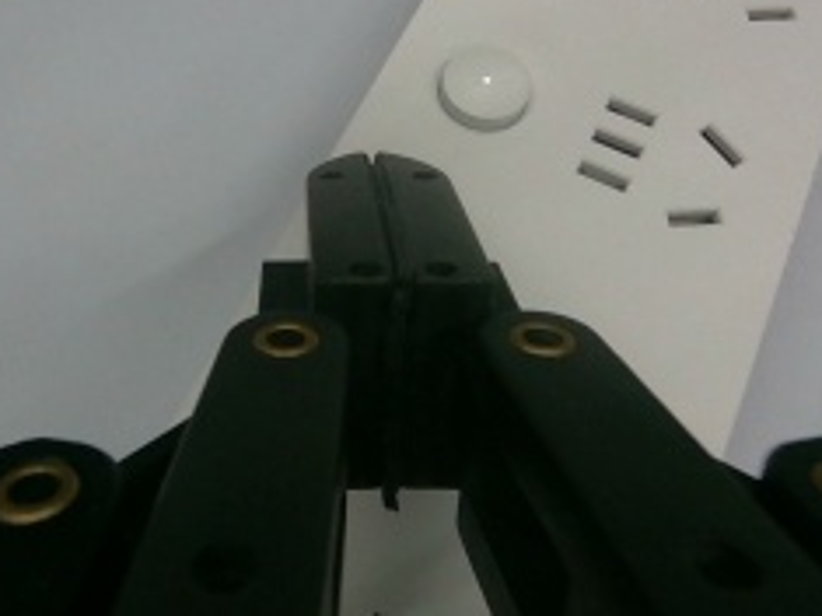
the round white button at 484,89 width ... 1.5 cm
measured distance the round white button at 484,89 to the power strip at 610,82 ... 2.1 cm
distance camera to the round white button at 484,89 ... 12.2 cm
